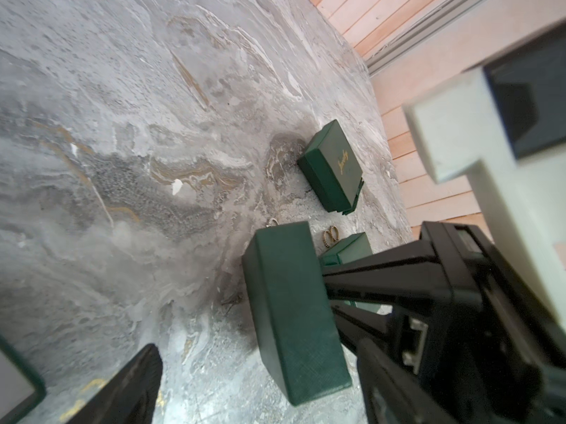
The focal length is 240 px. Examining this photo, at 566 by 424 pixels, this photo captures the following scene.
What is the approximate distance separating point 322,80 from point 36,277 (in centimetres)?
43.8

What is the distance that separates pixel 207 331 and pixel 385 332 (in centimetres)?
11.1

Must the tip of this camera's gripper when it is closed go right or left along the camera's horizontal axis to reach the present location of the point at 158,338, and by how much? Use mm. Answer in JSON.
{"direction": "left", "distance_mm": 65}

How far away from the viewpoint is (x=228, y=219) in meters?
0.20

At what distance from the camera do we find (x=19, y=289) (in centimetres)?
9.5

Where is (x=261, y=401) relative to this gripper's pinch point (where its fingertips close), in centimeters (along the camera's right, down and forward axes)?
(-0.7, 8.4, 8.6)

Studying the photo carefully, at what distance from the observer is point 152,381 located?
3.20 inches

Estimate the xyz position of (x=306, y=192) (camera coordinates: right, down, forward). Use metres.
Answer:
(0.027, -0.023, 0.297)

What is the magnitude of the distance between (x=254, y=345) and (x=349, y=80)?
1.738 feet

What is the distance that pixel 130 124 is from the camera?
15.2 cm

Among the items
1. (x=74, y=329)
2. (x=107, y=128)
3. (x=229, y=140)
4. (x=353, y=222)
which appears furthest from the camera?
(x=353, y=222)

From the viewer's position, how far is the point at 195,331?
0.15 m

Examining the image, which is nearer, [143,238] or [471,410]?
[471,410]

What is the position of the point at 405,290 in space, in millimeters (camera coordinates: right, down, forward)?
(51, 31, 106)

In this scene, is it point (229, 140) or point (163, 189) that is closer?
point (163, 189)

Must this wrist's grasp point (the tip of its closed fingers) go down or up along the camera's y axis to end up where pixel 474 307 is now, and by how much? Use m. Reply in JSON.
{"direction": "up", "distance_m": 0.018}

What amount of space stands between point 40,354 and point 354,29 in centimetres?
72.1

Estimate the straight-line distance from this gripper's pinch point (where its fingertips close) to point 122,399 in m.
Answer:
0.05

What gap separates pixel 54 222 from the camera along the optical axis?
110mm

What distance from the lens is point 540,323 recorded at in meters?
0.09

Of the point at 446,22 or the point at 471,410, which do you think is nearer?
the point at 471,410

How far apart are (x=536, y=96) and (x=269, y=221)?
0.19m

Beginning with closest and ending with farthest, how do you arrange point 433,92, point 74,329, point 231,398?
point 433,92 → point 74,329 → point 231,398

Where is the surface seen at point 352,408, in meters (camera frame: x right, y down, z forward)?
(0.075, 0.202, 0.266)

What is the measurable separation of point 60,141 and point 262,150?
0.17 metres

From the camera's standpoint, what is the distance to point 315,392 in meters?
0.11

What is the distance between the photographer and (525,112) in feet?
0.23
